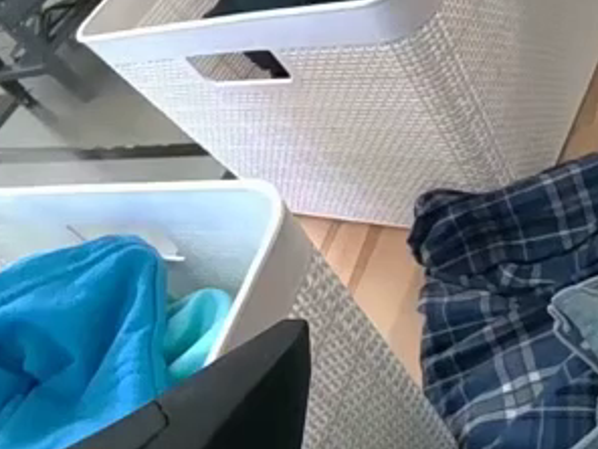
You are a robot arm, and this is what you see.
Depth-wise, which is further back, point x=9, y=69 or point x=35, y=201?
Point x=9, y=69 is further away.

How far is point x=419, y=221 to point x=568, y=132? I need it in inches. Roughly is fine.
About 6 inches.

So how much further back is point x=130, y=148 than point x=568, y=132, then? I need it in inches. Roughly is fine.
The gap is 98 inches.

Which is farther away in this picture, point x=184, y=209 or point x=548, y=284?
Farther: point x=548, y=284

